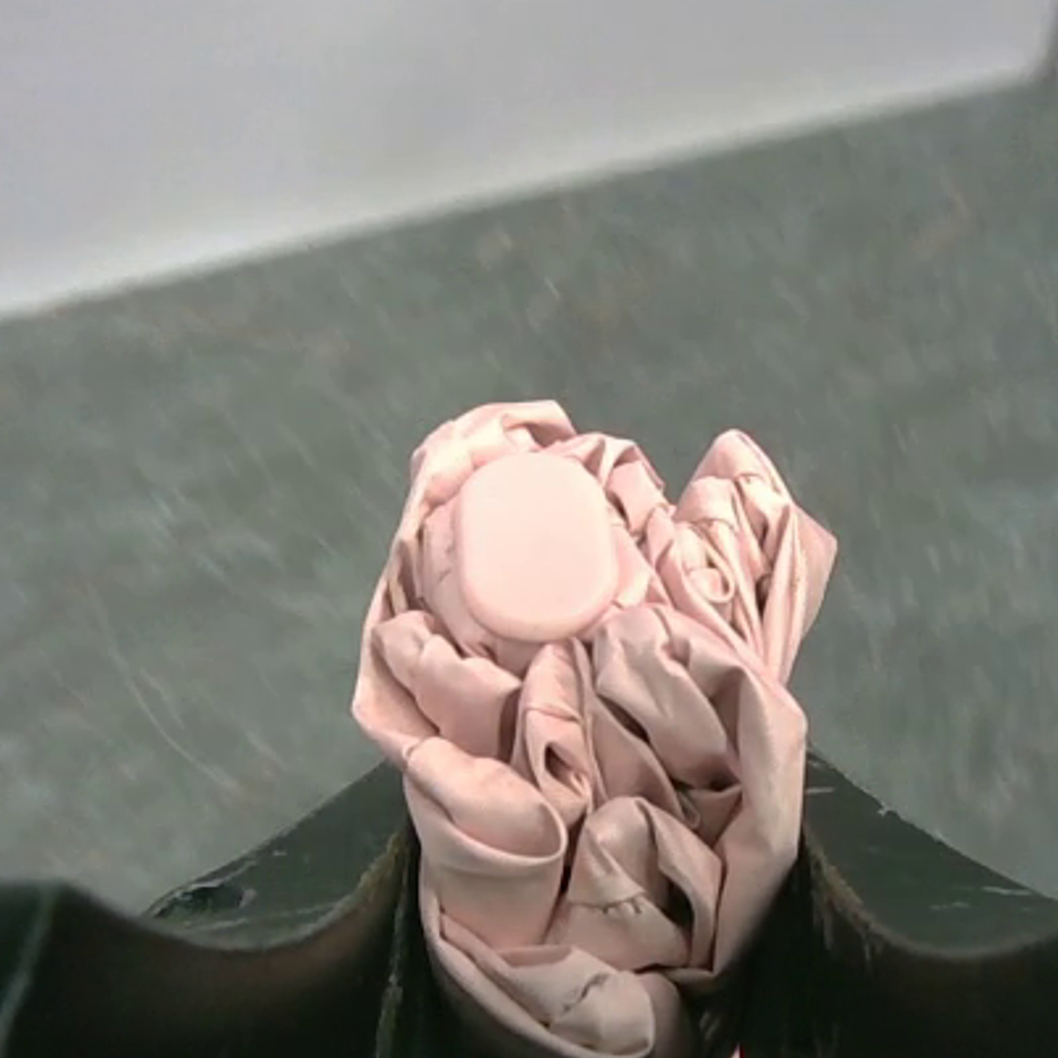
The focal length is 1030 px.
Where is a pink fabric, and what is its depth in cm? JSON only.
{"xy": [580, 648], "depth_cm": 9.6}
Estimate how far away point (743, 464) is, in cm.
11.7
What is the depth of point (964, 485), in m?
0.453
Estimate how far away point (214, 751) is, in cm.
35.0
